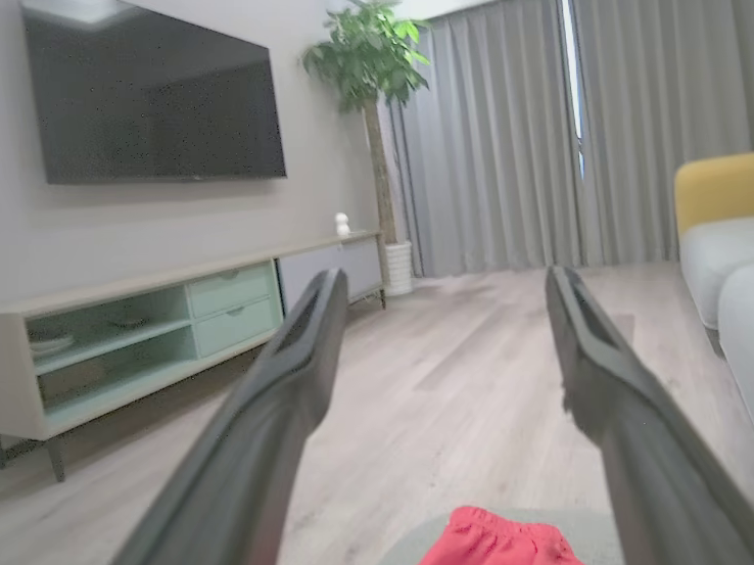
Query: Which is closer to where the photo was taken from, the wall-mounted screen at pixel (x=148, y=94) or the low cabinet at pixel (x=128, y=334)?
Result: The low cabinet is closest.
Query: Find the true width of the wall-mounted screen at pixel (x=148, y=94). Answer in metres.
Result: I'd put it at 0.716 m.
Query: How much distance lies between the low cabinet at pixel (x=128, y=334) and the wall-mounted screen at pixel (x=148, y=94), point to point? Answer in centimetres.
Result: 97.4 cm
